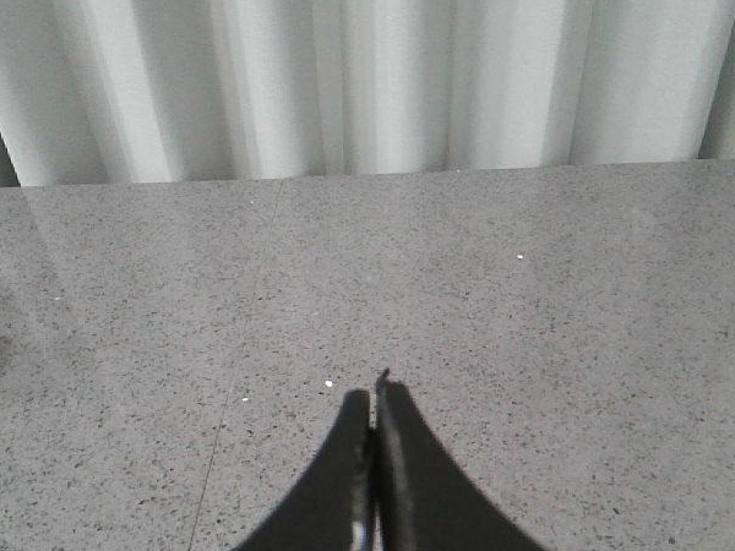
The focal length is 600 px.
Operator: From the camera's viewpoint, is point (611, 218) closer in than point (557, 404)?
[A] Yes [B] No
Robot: [B]
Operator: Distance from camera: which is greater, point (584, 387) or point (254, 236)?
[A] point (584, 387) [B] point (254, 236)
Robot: [B]
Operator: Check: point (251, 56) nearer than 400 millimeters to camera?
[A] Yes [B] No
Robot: [B]
